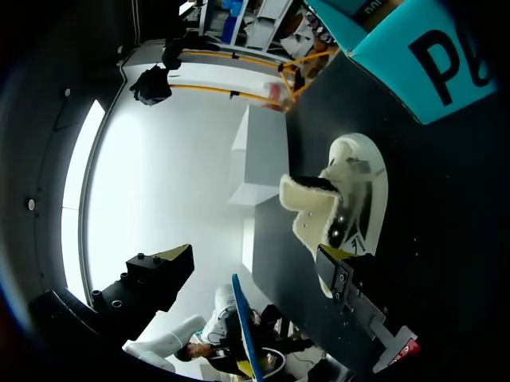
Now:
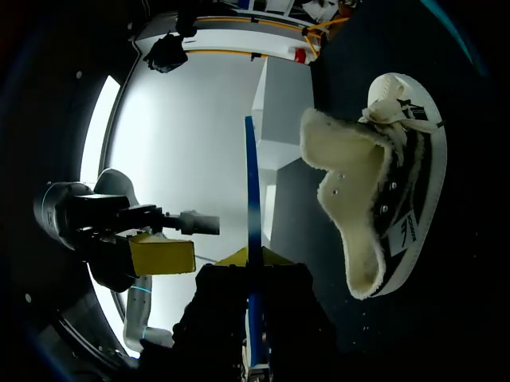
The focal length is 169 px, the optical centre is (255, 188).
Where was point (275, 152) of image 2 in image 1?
[254, 191]
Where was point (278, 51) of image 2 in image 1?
[254, 87]
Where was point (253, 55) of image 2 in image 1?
[231, 93]
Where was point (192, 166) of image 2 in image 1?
[172, 201]
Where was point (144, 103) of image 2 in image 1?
[127, 133]
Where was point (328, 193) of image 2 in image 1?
[300, 226]
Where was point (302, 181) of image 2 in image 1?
[277, 214]
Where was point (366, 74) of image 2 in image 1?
[331, 127]
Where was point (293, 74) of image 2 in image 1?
[271, 123]
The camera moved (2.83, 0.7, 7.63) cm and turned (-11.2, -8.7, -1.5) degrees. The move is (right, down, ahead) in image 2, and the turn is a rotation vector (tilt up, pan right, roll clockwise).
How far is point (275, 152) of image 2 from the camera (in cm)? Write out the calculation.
In image 1: (254, 191)
Lens distortion: small
Corrected for the turn = (254, 191) rotated by (11.2, 8.7, 1.5) degrees = (280, 158)
Shift in y = 158 - 152 = 6 px, too small to triangulate
Depth: about 46.7 cm
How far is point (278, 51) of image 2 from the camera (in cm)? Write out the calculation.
In image 1: (254, 87)
Lens distortion: too large to triangulate
Depth: about 165.5 cm
